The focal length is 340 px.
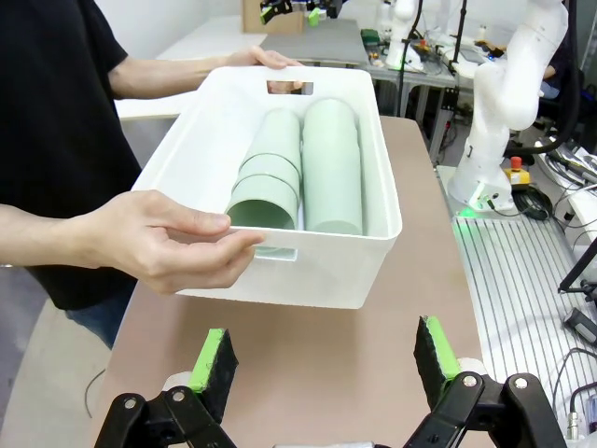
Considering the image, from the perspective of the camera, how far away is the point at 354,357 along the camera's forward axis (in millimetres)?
488

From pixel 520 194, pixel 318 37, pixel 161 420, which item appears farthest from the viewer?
pixel 318 37

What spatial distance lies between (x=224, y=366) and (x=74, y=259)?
0.239 m

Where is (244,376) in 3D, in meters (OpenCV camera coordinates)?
(-0.089, 0.198, 0.463)

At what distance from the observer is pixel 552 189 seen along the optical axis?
3.159ft

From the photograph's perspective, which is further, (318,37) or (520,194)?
(318,37)

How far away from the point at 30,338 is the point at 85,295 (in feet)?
4.696

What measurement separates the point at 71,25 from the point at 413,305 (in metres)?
0.743

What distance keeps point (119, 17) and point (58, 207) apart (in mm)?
1733

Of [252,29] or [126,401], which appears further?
[252,29]

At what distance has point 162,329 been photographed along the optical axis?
50.9cm

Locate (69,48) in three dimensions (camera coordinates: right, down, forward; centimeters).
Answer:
(-37.1, -30.4, 37.2)

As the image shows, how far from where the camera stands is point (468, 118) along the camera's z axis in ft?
9.650

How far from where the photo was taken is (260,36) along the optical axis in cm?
199.7

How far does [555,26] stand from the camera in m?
0.469

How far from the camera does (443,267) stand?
23.95 inches

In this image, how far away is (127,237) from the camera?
24.3 cm
